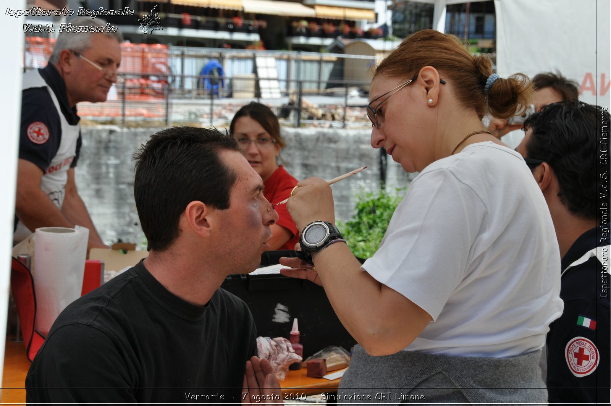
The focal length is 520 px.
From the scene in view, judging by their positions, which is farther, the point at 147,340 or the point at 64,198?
the point at 64,198

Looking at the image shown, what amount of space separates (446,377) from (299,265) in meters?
0.57

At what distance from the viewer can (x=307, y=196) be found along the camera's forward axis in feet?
4.79

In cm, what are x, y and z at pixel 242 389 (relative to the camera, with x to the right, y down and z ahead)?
(-21, 64, 179)

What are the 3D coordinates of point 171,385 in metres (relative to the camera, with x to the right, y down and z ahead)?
(-0.39, 0.53, 1.54)

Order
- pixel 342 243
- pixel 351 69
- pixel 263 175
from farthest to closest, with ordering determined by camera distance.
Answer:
1. pixel 351 69
2. pixel 263 175
3. pixel 342 243

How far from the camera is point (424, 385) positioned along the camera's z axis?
4.51 feet

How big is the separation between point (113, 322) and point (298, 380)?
0.97 metres

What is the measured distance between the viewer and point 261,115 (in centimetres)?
359

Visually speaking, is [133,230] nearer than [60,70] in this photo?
No

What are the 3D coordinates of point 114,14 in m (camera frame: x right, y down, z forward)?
(-1.01, -1.00, 2.78)

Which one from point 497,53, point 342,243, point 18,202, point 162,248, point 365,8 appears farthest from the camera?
point 365,8

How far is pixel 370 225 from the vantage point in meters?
9.97

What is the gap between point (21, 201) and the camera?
293 centimetres

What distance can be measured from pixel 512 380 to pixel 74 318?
1154 millimetres

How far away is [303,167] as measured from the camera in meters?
10.5

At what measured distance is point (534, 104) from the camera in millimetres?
3684

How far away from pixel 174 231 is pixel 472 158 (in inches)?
35.1

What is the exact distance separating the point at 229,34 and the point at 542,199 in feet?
74.6

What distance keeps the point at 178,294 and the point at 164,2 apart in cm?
1813

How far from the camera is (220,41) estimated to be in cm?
2233

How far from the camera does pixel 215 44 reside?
22.4 m
